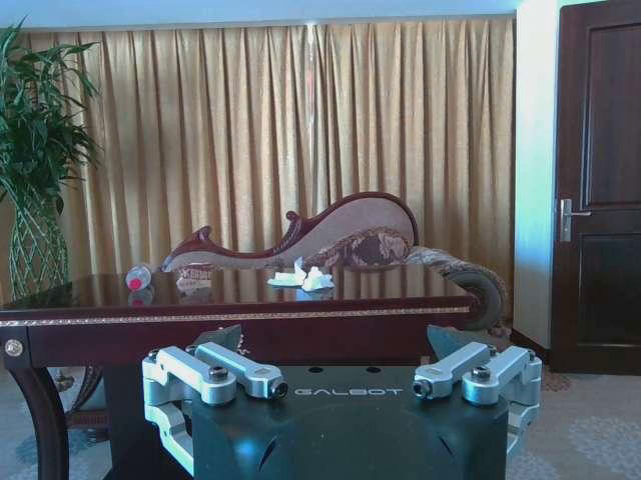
Of the surface at 151,208 and the surface at 23,403, is the latter farther from the camera?
Answer:
no
Checking: how far is the surface at 210,106 from my camera right now? Measure in feet.
Answer:
9.8
Estimate the true distance between the surface at 404,107 and the surface at 469,179. Measure in feet.
Answer:
2.5
How far is the surface at 210,106 to the surface at 268,202? Measure in feet.
Answer:
2.8
Say the depth of the surface at 469,179. Measure in feet.
Answer:
10.0
